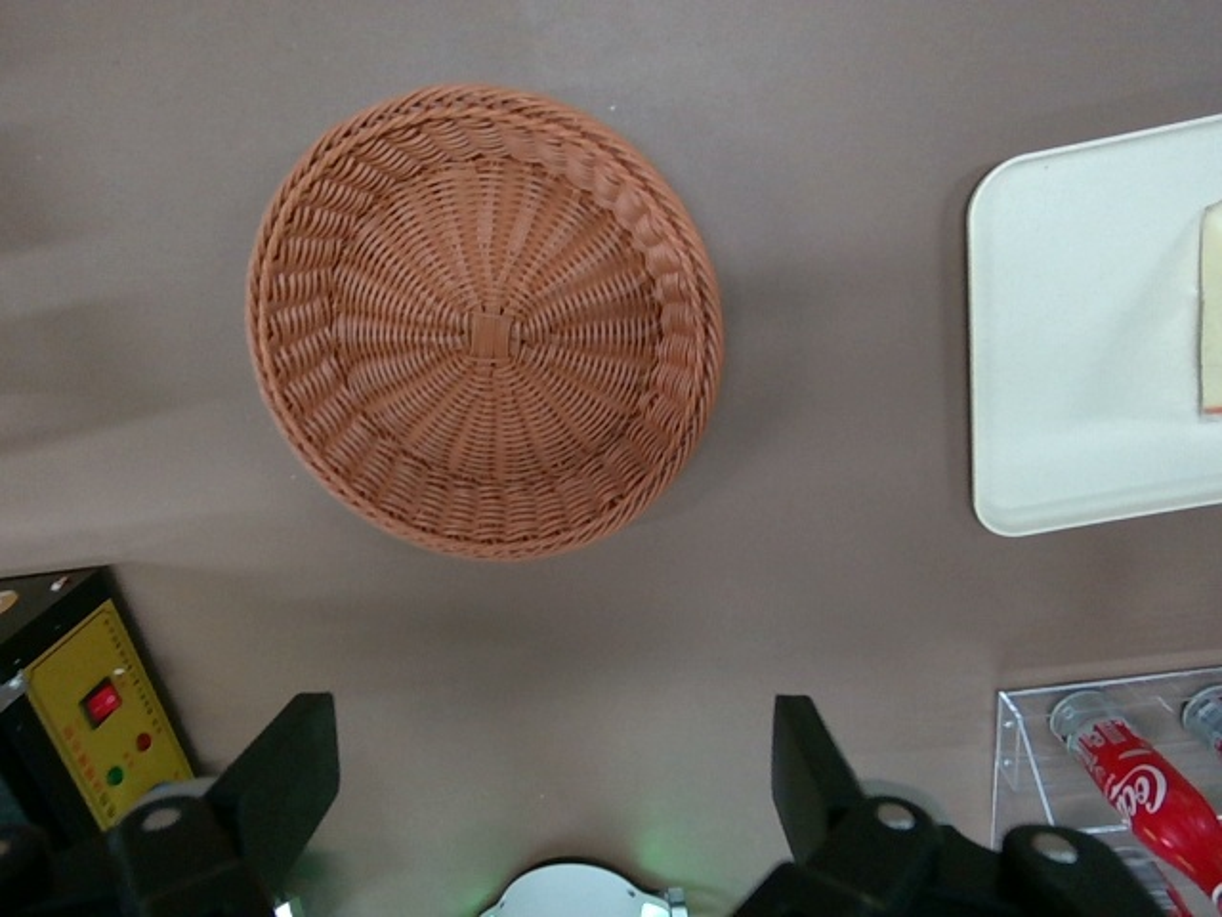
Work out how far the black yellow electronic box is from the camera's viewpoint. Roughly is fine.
0.54 m
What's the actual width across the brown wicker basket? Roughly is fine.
0.29 m
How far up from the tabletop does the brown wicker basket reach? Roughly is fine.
0.06 m
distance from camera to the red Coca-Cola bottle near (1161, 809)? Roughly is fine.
0.50 m
